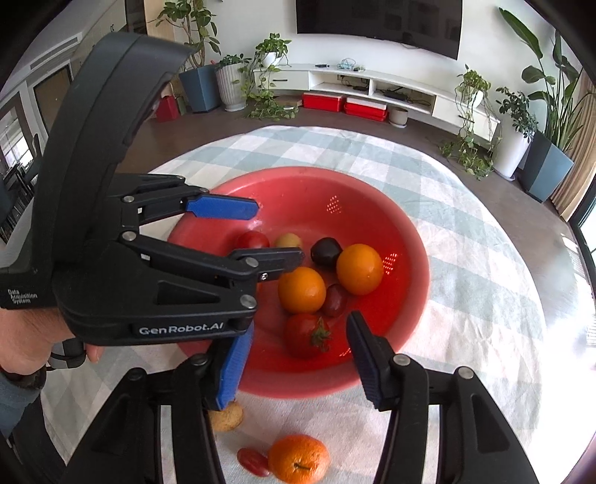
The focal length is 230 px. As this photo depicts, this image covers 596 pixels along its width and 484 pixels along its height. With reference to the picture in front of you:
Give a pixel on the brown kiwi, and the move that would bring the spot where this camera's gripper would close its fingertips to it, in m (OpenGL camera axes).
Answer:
[287,240], offset (-0.011, 0.052, -0.065)

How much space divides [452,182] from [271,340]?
0.352m

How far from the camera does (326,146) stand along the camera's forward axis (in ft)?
1.144

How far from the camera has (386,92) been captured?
1.381 meters

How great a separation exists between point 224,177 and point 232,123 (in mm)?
1759

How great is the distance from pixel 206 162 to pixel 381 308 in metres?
0.336

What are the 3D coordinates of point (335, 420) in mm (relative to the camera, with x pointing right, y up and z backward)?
(26, -115, -131)

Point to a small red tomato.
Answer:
(253, 462)

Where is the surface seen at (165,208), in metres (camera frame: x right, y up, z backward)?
(-0.087, 0.033, -0.129)

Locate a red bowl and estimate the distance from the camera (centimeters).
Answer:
[409, 231], 16.0 centimeters

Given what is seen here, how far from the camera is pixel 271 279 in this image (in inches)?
5.17

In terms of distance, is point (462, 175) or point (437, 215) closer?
point (437, 215)

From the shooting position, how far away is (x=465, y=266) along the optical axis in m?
0.203

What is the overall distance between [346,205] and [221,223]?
11.7cm

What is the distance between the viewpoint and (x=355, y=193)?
198 mm

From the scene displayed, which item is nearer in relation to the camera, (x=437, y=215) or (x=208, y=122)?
(x=437, y=215)

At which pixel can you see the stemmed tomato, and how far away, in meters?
[306,335], 0.143 meters

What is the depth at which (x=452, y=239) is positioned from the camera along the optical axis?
22.6 cm

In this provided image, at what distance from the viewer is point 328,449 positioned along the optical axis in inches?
4.66

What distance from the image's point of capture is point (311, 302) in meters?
0.160

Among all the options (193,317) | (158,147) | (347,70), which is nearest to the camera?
(193,317)
